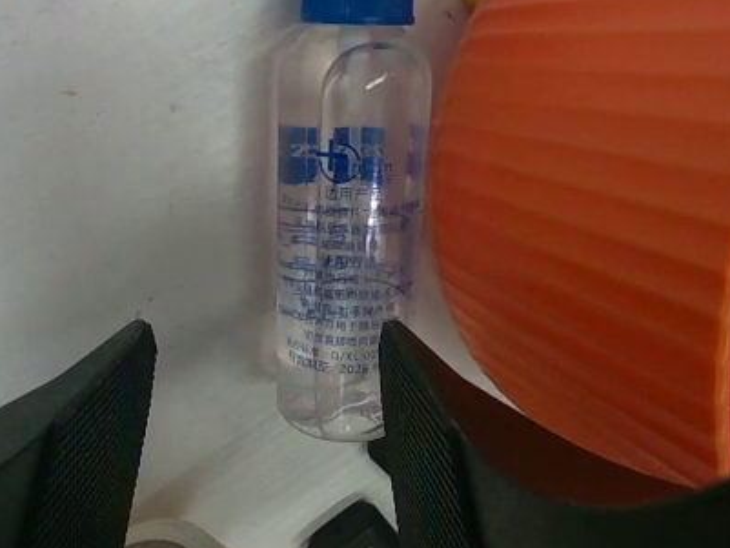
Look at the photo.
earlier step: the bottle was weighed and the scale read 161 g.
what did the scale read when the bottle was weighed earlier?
the scale read 161 g.
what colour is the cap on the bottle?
the cap is blue.
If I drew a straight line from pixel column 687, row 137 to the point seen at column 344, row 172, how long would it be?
6.6 centimetres
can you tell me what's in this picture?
a clear plastic bottle with blue printing lies on a white surface beside a big ridged orange object, with dark gripper fingers reaching in from below.
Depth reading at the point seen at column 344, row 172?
14.0 centimetres
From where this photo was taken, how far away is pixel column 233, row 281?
16.8 centimetres
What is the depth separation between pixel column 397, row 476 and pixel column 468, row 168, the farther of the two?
2.1 centimetres
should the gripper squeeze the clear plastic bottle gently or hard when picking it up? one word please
gently
